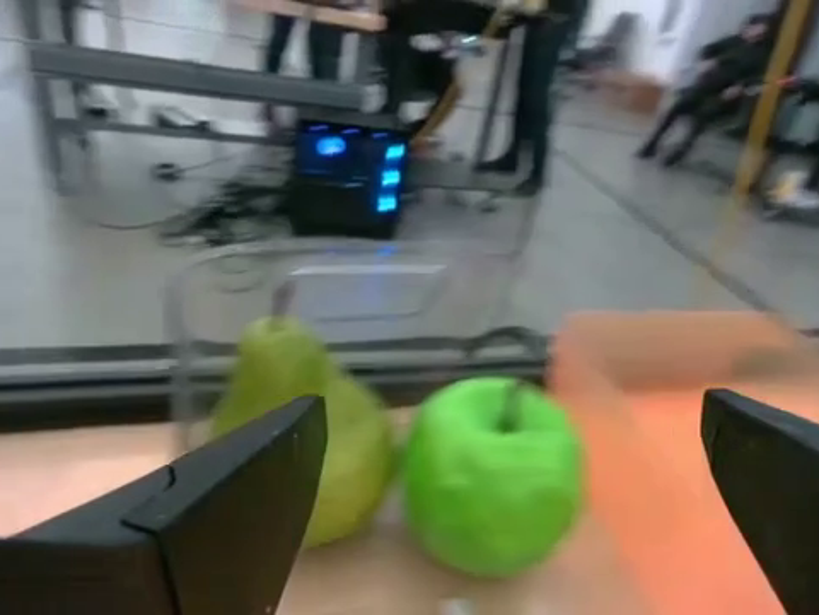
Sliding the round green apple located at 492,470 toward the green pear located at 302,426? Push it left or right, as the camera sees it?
left
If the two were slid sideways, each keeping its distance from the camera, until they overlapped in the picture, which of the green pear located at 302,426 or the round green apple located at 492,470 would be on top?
the green pear
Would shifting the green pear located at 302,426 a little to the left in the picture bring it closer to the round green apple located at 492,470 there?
no
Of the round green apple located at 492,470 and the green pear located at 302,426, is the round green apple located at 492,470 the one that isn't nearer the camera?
yes
